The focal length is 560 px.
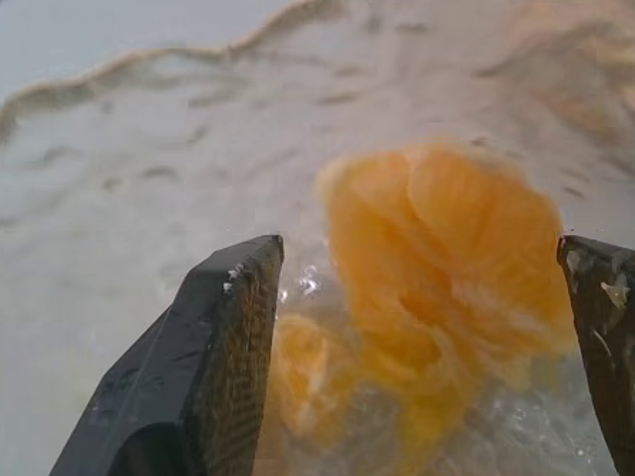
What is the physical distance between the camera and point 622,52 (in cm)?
11.2

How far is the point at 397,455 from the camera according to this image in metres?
0.120

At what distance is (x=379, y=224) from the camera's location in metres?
0.106

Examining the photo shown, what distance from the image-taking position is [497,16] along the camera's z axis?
124 mm

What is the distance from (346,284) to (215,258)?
3.2 centimetres

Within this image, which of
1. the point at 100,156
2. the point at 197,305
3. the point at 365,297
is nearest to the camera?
the point at 197,305

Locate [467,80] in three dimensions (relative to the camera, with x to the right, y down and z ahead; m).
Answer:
(0.035, -0.037, 0.130)

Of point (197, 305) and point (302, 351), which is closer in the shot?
point (197, 305)

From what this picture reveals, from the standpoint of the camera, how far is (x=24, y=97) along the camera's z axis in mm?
156

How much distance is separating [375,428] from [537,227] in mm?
54

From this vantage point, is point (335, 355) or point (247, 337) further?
point (335, 355)

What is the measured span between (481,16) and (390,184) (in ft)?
0.179

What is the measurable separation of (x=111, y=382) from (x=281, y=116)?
0.289 feet

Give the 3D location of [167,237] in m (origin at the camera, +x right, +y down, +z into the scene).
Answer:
(-0.036, 0.000, 0.141)

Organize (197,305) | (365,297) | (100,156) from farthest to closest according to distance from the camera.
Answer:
(100,156), (365,297), (197,305)

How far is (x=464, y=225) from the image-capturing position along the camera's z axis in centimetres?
10.0

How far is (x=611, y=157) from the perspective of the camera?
122mm

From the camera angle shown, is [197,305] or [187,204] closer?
[197,305]

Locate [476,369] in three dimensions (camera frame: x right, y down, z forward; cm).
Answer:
(3.2, 2.7, 11.4)

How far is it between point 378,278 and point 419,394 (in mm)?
27

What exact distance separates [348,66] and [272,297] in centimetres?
6.2

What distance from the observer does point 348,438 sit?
12.2 cm

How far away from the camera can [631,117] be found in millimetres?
121
